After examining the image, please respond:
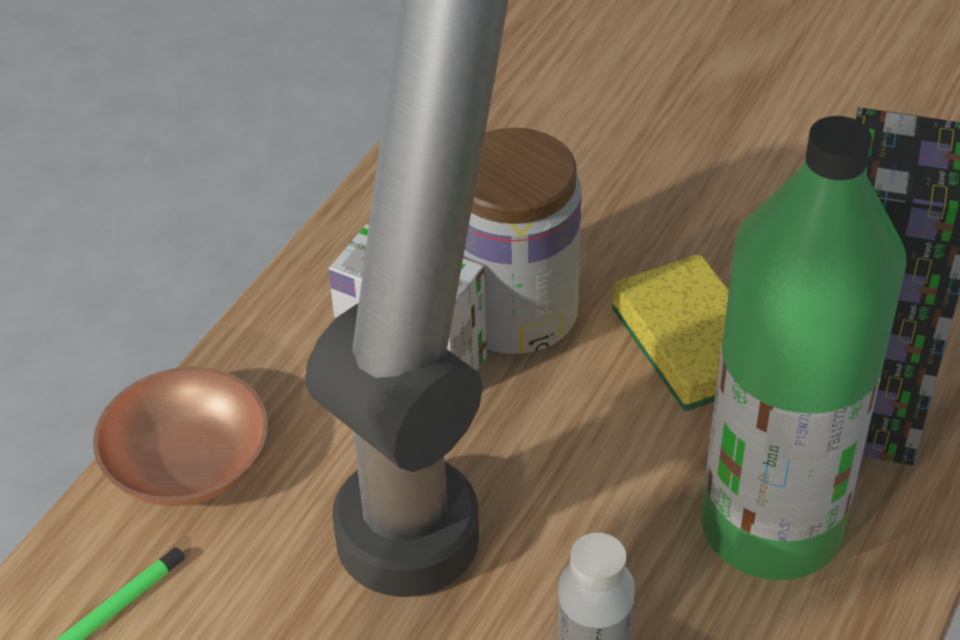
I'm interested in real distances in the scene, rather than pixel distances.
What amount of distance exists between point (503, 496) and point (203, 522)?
0.19m

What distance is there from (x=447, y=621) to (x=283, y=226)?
1578 millimetres

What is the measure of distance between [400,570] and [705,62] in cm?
56.6

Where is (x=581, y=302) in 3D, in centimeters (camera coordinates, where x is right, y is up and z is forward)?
(7.1, 1.2, 115.7)

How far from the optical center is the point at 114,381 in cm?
228.8

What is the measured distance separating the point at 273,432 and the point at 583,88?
416mm

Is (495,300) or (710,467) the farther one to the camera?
(495,300)

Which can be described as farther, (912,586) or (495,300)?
(495,300)

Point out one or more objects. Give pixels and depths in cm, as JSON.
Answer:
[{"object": "jar", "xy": [526, 238], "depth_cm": 104.0}, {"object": "bottle", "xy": [801, 360], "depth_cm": 85.2}]

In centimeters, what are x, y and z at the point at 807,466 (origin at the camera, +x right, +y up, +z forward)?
(18.2, -8.1, 91.4)

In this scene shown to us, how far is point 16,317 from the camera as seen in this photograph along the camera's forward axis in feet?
7.80

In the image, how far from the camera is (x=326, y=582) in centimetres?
99.9

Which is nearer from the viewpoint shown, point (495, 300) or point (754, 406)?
point (754, 406)

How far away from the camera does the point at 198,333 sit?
2.35m

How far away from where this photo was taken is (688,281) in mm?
1132

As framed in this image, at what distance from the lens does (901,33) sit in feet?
4.47

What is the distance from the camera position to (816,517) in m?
0.95

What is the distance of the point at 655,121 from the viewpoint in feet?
4.24
